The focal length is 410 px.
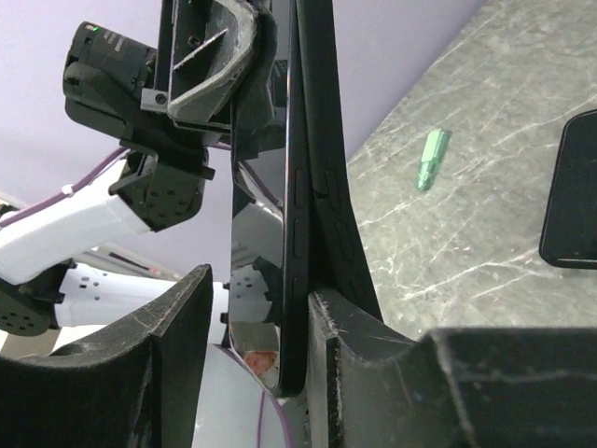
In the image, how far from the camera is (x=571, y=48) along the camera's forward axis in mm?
447

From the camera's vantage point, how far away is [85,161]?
694mm

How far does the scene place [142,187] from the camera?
1.107 feet

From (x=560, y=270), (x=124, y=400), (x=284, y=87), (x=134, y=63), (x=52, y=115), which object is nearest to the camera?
(x=124, y=400)

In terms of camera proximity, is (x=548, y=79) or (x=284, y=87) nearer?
(x=284, y=87)

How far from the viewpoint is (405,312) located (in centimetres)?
47.6

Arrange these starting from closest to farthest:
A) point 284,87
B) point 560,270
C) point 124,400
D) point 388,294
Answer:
point 124,400 → point 284,87 → point 560,270 → point 388,294

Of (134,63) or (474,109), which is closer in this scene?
(134,63)

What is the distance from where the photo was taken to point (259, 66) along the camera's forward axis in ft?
0.477

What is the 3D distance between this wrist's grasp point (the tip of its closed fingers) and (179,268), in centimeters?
73.9

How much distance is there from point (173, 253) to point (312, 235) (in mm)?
750

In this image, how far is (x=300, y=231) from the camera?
0.115 meters

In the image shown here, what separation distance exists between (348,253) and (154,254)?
766 millimetres

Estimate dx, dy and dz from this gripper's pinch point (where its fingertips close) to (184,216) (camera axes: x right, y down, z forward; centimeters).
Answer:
(-8.7, -2.5, 21.0)

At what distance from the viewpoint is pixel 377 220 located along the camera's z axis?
58.6 cm

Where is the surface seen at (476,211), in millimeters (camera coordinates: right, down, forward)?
(194, -14, 456)

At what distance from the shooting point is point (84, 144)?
0.677 metres

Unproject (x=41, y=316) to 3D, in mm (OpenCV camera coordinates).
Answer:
(-282, 102, 423)

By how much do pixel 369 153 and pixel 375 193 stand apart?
9.2cm

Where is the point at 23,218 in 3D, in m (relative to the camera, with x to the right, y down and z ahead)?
(-0.274, -0.005, 0.384)

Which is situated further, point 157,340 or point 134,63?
point 134,63

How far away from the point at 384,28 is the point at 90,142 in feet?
1.696

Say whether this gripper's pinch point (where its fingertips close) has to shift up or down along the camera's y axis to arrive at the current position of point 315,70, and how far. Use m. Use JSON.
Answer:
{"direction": "up", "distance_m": 0.061}

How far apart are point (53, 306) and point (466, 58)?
2.031 ft

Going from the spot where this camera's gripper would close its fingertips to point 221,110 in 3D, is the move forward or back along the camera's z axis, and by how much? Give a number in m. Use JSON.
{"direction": "forward", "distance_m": 0.054}

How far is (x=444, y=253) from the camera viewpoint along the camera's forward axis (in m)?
0.468

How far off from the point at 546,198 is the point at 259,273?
0.364 meters
